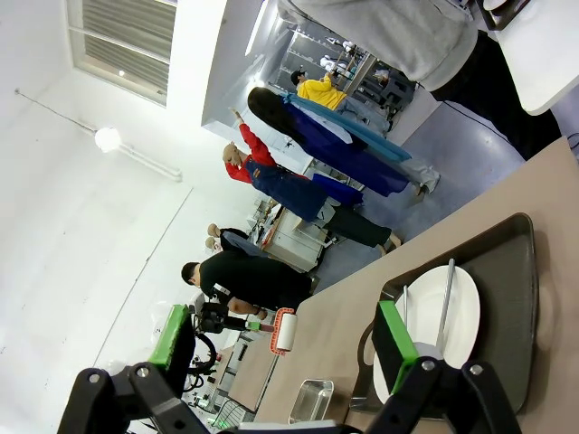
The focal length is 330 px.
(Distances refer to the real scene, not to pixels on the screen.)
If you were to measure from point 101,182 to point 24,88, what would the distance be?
2.00 metres

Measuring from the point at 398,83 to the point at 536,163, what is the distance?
4.42m

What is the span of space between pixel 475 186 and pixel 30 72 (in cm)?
514.3

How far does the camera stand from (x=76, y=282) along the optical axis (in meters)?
3.93

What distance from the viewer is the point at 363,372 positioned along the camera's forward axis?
1.953ft

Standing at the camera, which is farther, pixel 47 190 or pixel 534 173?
pixel 47 190

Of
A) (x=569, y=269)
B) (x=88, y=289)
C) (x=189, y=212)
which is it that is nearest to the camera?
(x=569, y=269)

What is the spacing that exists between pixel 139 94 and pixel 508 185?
15.887 feet

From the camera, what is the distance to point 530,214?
0.40 meters

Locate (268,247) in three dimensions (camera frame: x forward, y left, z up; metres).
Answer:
(4.537, 0.315, -0.338)

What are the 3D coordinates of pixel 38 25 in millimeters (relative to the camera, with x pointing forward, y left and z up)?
(2635, 3134, 2448)

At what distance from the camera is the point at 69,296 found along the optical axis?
3808 millimetres

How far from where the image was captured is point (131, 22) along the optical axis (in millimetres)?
3278

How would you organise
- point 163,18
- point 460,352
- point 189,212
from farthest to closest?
point 189,212 > point 163,18 > point 460,352

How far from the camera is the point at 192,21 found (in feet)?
9.89

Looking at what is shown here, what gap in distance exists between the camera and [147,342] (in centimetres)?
416.2

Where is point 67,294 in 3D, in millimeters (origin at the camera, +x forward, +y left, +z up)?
(3800, 3144, -1004)

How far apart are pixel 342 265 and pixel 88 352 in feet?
11.96

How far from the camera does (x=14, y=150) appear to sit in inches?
137.02

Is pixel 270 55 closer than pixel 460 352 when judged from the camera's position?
No

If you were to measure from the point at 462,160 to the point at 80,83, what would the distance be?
527.1 cm

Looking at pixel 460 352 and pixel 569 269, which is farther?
pixel 460 352

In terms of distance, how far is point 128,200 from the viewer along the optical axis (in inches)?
188.52
